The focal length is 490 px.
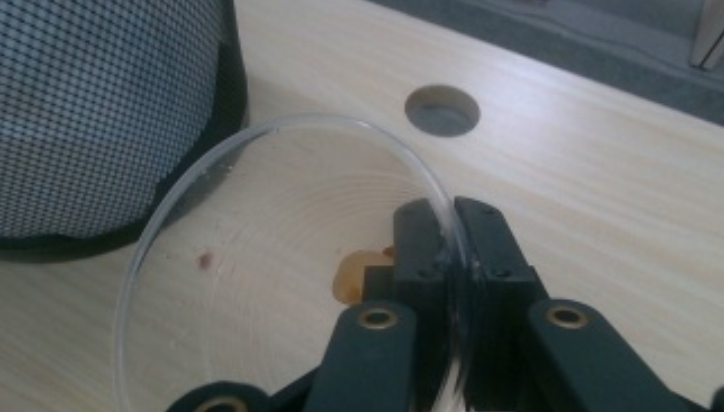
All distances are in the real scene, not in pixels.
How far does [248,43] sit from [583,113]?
0.241 m

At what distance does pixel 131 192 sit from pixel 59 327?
0.070 meters

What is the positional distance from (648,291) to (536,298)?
0.691 ft

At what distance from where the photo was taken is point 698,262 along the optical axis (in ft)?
0.837

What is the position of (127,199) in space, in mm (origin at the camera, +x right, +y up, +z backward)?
(-114, 3, -247)

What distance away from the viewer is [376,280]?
0.086 metres

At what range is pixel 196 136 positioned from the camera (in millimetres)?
265

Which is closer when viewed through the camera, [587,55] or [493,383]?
[493,383]

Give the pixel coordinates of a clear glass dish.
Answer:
[259, 273]

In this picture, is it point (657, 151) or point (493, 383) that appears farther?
point (657, 151)

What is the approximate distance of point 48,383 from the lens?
0.221 metres

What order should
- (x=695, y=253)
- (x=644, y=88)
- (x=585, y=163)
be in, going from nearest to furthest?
(x=695, y=253), (x=585, y=163), (x=644, y=88)

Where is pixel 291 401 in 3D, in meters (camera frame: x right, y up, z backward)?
(-0.009, -0.025, -0.064)

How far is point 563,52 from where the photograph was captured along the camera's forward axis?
1.361 meters

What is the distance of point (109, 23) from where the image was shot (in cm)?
18.9

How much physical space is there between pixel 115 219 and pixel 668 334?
0.920ft

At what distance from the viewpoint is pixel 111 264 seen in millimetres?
255

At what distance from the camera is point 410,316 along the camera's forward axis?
0.071 meters
